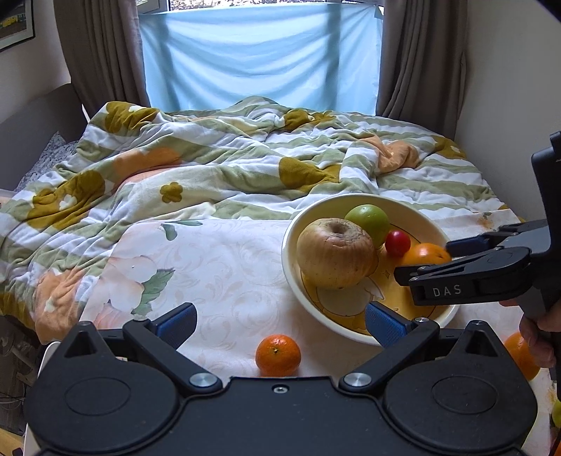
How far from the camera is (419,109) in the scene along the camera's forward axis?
1097 mm

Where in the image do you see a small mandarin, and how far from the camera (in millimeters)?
(278, 355), 187 millimeters

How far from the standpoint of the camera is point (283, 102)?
1277 millimetres

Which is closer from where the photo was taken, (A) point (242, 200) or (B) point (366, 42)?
(A) point (242, 200)

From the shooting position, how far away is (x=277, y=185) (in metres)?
0.67

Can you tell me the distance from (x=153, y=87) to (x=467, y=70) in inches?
65.30

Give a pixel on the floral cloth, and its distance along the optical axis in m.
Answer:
(217, 267), 0.283 m

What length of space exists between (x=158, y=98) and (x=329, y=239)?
4.962 ft

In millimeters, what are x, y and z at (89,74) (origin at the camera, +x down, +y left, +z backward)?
(-918, 1028, -885)

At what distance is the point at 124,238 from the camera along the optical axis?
0.31 m

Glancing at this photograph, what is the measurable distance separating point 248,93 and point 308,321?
1.36 m

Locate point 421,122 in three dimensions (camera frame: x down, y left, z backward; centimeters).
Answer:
(-65.9, -75.4, -114.7)

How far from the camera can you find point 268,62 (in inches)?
44.06

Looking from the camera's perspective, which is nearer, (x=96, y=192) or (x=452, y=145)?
(x=96, y=192)

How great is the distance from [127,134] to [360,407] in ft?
3.40

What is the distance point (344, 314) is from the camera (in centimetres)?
23.3

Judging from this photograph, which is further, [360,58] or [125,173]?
[360,58]

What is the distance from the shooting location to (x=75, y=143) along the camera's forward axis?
0.89 meters

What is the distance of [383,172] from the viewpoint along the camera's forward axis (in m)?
0.74
